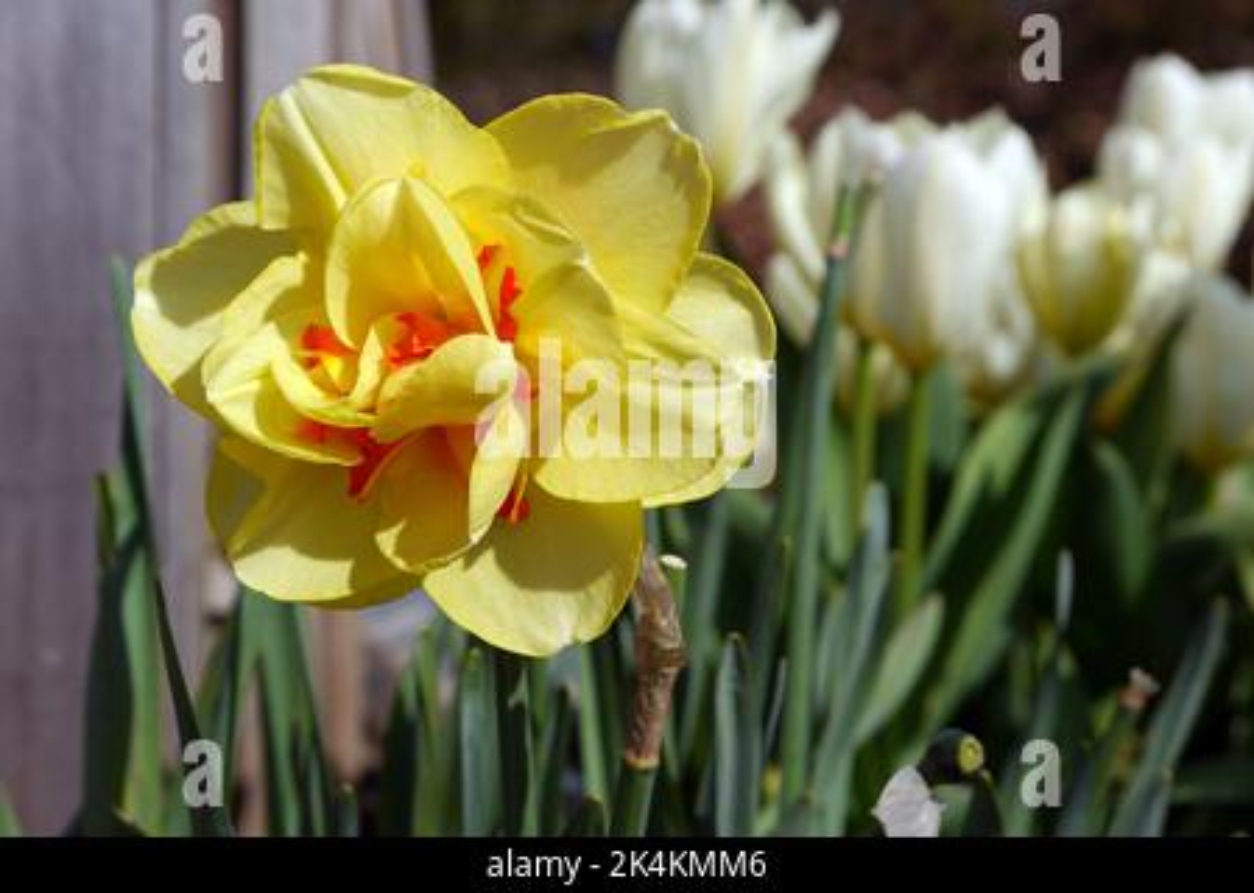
Question: Please check if the daffodil stem at (x=811, y=509)'s width goes beyond 2 centimetres.
Answer: no

Question: Measure longest side of the white tulip flower at (x=950, y=252). Spell it out.
Answer: six centimetres

Question: Tell me how far it is between the daffodil stem at (x=811, y=509) and the yellow petal at (x=361, y=143). Spell it out.
Answer: nineteen centimetres

Question: depth check: the white tulip flower at (x=950, y=252) vs the daffodil stem at (x=811, y=509), which is farther
Answer: the white tulip flower

